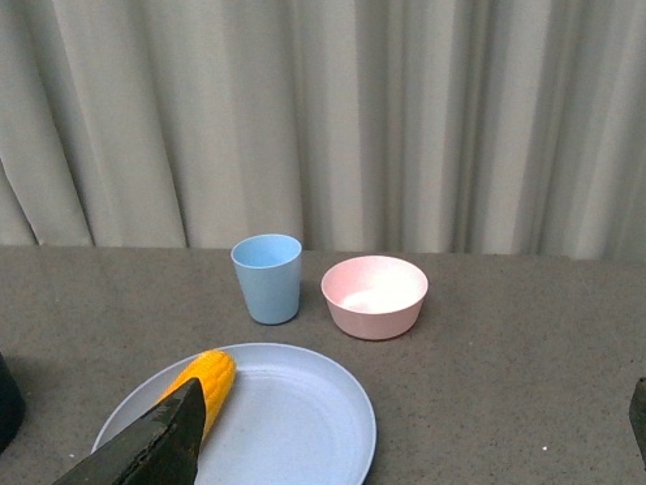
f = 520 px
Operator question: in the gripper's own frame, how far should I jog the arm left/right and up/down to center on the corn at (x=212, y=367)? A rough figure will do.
Left: 15 cm, then down: 24 cm.
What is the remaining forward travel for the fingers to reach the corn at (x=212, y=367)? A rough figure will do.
29 cm.
